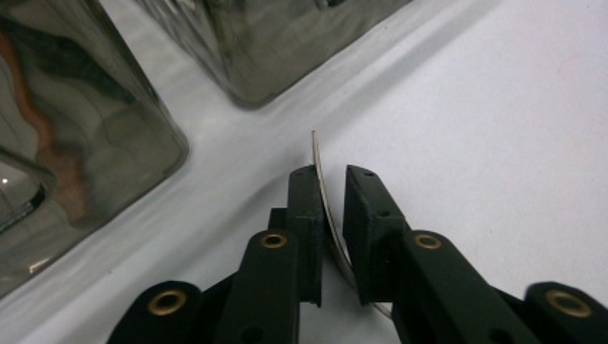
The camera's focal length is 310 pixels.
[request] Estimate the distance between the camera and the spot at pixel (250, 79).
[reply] 11.4 cm
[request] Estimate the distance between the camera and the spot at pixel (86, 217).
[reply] 10.0 cm
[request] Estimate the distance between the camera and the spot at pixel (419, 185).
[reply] 12.0 cm
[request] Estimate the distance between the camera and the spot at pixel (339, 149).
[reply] 12.5 cm
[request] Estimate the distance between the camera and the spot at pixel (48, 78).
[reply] 6.0 cm
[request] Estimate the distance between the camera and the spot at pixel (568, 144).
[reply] 12.9 cm
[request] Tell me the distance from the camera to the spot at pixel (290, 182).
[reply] 8.9 cm
